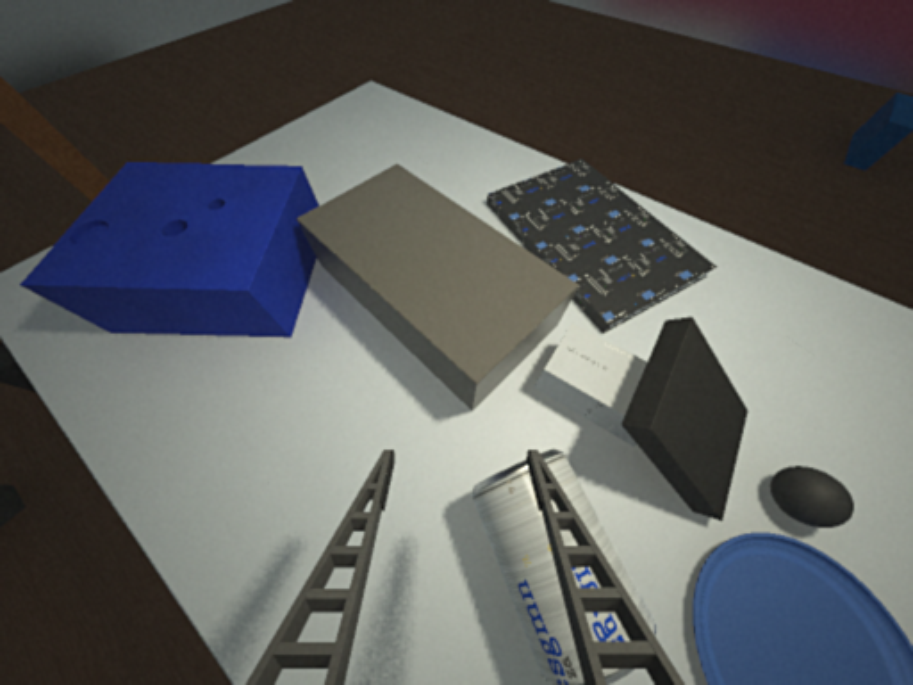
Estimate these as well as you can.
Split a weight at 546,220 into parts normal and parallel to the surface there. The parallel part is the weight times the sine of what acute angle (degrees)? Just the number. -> 0
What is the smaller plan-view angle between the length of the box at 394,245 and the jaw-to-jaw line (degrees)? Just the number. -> 45
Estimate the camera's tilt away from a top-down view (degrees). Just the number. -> 29
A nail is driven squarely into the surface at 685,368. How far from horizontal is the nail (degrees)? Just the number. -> 53
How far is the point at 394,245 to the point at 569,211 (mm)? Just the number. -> 239
